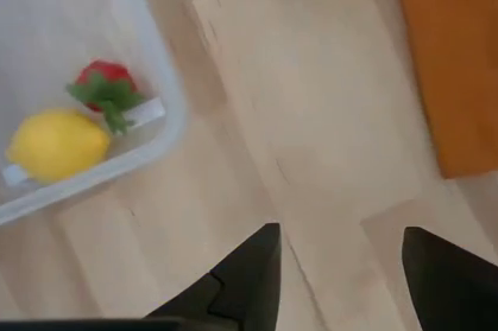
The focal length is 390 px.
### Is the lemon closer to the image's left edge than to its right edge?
yes

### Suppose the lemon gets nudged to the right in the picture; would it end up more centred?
yes

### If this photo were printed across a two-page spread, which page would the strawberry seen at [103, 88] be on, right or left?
left

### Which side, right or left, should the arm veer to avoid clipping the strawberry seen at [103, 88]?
right

